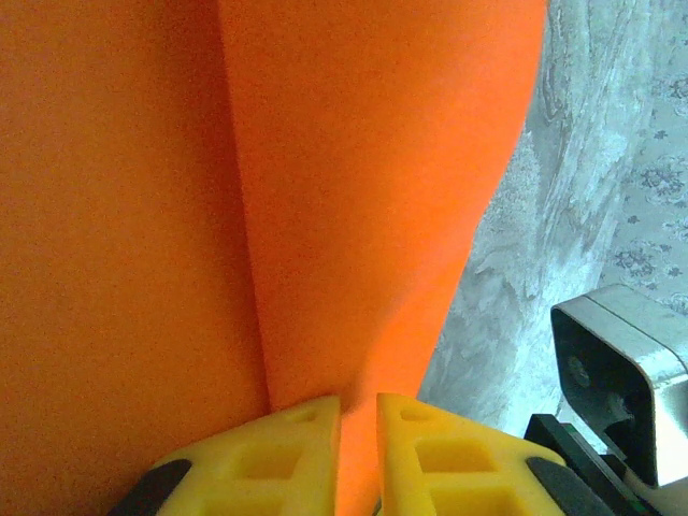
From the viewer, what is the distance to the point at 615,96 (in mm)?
280

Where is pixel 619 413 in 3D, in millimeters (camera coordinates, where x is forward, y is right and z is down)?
(118, 76, 44)

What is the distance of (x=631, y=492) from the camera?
0.454 ft

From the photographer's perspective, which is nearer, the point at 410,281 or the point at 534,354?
the point at 410,281

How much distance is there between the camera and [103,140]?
1.81 inches

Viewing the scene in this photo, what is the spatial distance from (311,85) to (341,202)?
2.0 cm

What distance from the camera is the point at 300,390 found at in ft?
0.27

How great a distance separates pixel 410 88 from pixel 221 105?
3.6 cm

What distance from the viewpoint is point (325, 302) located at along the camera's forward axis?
3.07 inches

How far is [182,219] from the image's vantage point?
0.185 feet

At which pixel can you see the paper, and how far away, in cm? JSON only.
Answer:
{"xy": [355, 215], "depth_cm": 7.6}

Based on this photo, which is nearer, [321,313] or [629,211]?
[321,313]

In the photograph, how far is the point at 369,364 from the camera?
0.307 feet

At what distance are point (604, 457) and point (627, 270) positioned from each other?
1.711 feet

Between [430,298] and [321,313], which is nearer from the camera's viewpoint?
[321,313]

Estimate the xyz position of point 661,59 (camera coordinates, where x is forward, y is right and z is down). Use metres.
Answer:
(0.427, 0.320, -0.204)

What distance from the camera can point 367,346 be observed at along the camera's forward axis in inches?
3.56

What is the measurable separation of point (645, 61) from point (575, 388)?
0.34m
